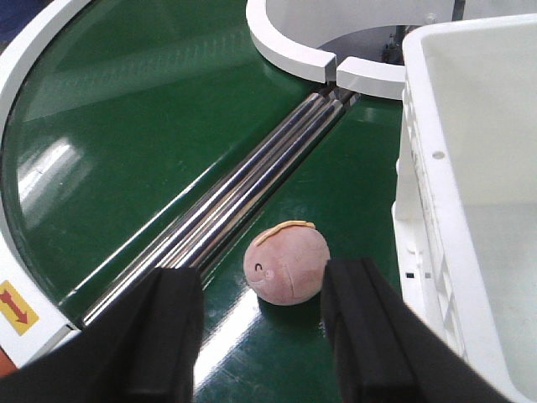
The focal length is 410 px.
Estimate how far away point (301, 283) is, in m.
0.406
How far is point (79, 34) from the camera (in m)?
0.996
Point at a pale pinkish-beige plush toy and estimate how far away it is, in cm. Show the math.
Location: (286, 258)
Endpoints: (248, 284), (326, 245)
Size in pixels = sqrt((326 - 248)^2 + (284 - 245)^2) = 87 px
Actual size ≈ 9.1 cm
Distance = focal length * actual size / size in pixels = 410 * 9.1 / 87 = 42.9 cm
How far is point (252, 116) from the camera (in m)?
0.674
